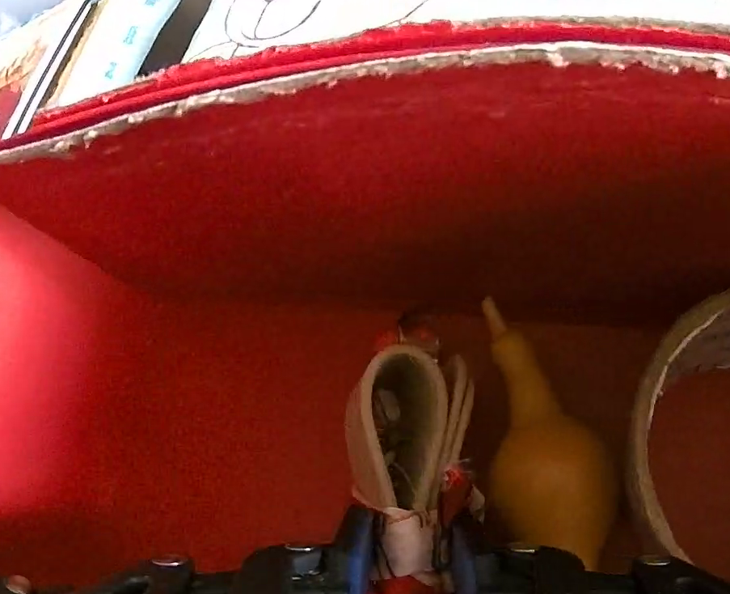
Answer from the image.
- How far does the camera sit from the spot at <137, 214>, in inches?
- 7.0 inches
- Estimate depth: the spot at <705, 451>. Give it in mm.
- 167 millimetres
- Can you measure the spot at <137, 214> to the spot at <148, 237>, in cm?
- 1.9 centimetres
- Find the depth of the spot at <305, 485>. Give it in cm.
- 21.4 centimetres
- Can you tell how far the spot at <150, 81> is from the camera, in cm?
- 13.0 centimetres
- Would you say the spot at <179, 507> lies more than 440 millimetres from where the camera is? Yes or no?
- No
